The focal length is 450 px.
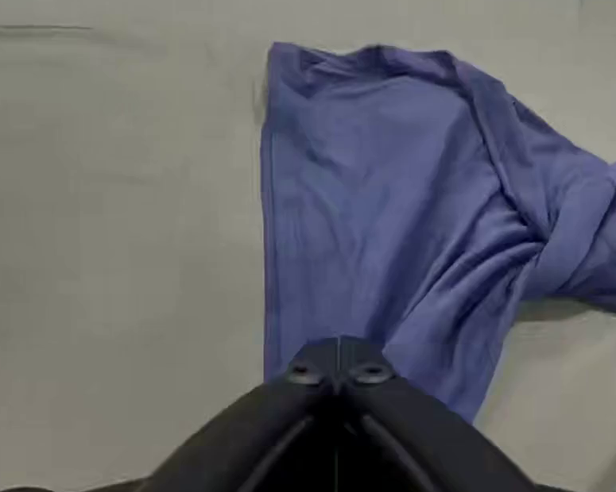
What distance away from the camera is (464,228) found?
272 millimetres

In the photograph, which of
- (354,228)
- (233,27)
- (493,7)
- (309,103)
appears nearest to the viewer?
(354,228)

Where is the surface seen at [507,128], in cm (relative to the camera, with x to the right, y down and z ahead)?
(15.6, -8.7, 32.1)

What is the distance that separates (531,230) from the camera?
0.275 metres

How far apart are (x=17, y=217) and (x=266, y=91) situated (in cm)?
22.5

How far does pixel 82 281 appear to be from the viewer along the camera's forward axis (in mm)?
241

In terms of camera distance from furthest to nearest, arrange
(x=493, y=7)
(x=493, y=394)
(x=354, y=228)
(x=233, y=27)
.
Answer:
(x=493, y=7) > (x=233, y=27) > (x=354, y=228) > (x=493, y=394)

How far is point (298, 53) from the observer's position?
1.282 feet

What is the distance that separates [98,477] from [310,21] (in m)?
0.475

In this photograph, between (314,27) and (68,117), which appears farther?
(314,27)

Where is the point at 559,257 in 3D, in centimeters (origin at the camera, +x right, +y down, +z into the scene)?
(15.4, 1.3, 25.3)

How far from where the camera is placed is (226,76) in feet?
1.248

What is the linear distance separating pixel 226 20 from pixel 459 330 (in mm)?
402

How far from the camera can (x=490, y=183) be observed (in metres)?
0.297

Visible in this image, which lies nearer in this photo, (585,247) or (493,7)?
(585,247)

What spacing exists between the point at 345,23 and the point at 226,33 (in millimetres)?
144

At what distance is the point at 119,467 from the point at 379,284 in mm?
162

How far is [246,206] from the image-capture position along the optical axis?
0.292 meters

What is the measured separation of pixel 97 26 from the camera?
0.415m

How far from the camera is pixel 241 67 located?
391 mm

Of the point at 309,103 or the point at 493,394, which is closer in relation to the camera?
the point at 493,394

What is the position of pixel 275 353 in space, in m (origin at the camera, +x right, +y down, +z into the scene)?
(-0.017, 0.056, 0.231)

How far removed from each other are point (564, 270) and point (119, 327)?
257 mm
